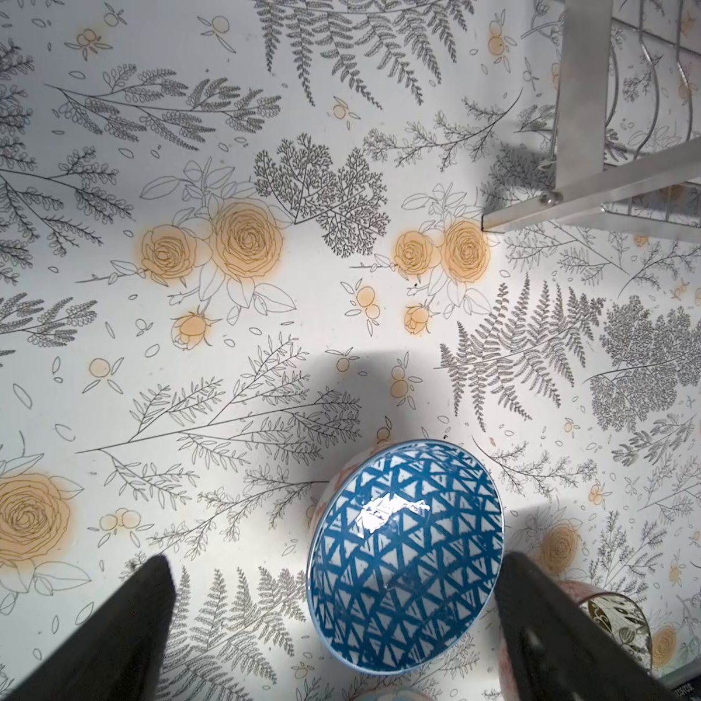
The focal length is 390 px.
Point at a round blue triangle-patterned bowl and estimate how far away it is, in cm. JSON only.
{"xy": [409, 534], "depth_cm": 25.5}
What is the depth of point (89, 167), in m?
0.19
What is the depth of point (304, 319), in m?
0.23
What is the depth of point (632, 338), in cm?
33.0
